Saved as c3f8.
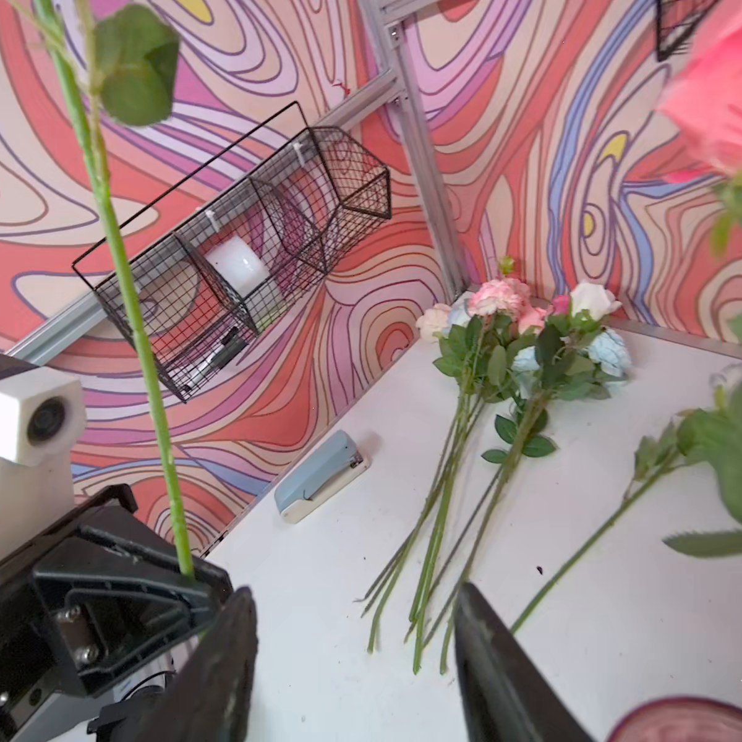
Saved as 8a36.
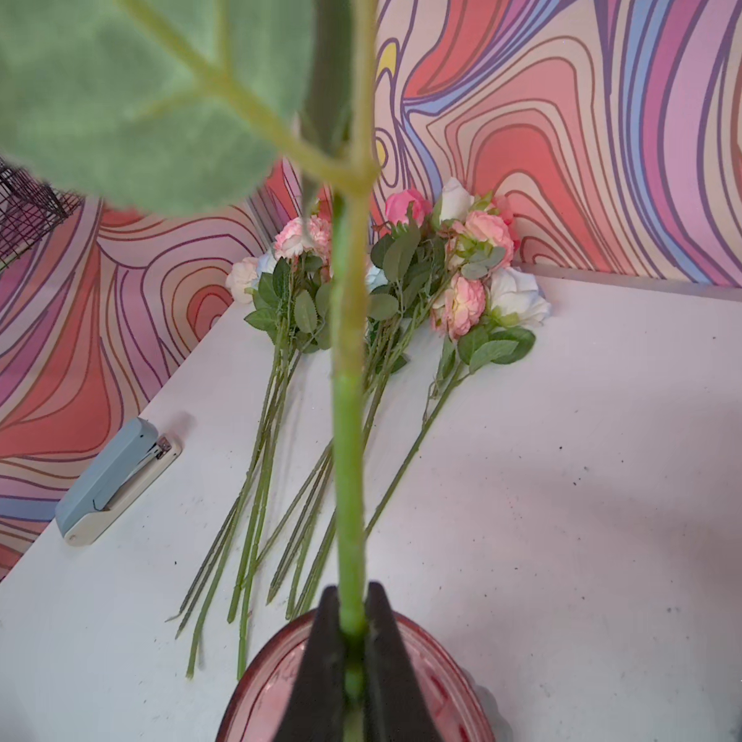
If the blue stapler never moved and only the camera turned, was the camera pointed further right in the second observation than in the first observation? yes
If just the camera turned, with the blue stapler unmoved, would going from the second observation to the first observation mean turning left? yes
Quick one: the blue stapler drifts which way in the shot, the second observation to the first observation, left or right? right
